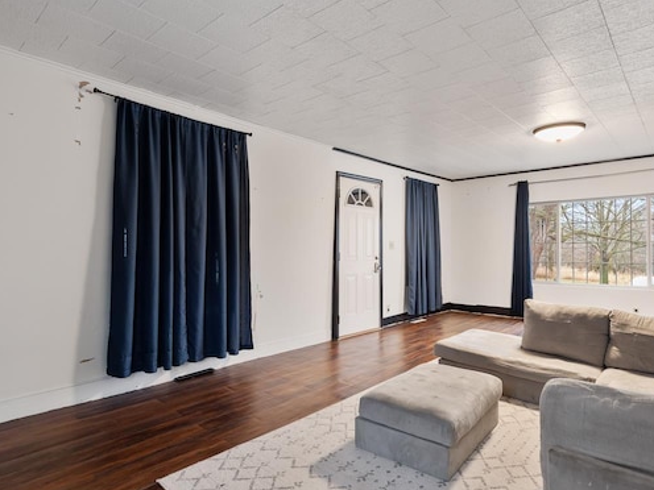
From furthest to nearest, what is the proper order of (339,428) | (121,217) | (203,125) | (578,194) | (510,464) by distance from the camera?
(578,194) > (203,125) > (121,217) > (339,428) > (510,464)

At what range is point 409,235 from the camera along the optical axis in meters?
6.69

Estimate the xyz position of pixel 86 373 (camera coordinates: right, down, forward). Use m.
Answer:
(-1.95, 1.06, 3.31)

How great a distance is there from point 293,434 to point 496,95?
129 inches

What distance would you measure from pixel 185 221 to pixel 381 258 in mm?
3279

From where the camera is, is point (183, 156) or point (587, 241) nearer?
point (183, 156)

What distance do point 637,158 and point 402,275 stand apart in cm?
402

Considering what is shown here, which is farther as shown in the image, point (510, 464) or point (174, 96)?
point (174, 96)

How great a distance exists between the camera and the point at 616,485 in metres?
0.92

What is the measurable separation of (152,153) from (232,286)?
1.45 metres

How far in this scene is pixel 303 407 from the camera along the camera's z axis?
3100mm

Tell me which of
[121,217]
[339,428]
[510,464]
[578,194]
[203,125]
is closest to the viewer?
[510,464]

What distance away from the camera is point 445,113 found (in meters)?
3.97

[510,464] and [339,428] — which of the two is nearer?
[510,464]

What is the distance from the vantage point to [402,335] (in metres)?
5.54

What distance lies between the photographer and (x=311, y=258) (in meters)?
5.10

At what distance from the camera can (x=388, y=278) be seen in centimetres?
636

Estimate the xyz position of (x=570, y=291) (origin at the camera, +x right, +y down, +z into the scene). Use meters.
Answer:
(4.12, 0.79, 6.26)

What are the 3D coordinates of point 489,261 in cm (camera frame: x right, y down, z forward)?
(314, 32, 725)

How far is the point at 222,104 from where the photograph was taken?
13.0ft

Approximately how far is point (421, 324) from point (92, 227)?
4.78 meters

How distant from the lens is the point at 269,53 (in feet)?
9.45

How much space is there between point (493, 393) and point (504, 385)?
0.76m
